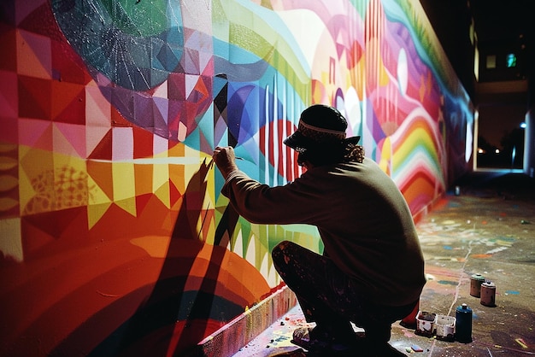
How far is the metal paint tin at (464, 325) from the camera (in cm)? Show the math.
Edges: (464, 303), (463, 343)
True size ≈ 27.7 cm
Size in the image = √((464 - 463)² + (343 - 303)²) = 40 px
Focal length ≈ 390 px
Depth = focal length × true size / size in the image = 390 × 27.7 / 40 = 270.1 cm
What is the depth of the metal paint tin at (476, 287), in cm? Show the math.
Edges: (479, 274), (472, 296)
True size ≈ 21.7 cm
Size in the image = √((479 - 472)² + (296 - 274)²) = 23 px
Depth = focal length × true size / size in the image = 390 × 21.7 / 23 = 368.0 cm
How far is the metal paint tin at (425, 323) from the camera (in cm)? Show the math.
Edges: (425, 311), (425, 335)
True size ≈ 18.0 cm
Size in the image = 335 - 311 = 24 px
Depth = focal length × true size / size in the image = 390 × 18.0 / 24 = 292.5 cm
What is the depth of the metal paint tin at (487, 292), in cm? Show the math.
Edges: (488, 281), (487, 307)
True size ≈ 22.2 cm
Size in the image = √((488 - 487)² + (307 - 281)²) = 26 px
Depth = focal length × true size / size in the image = 390 × 22.2 / 26 = 333.0 cm
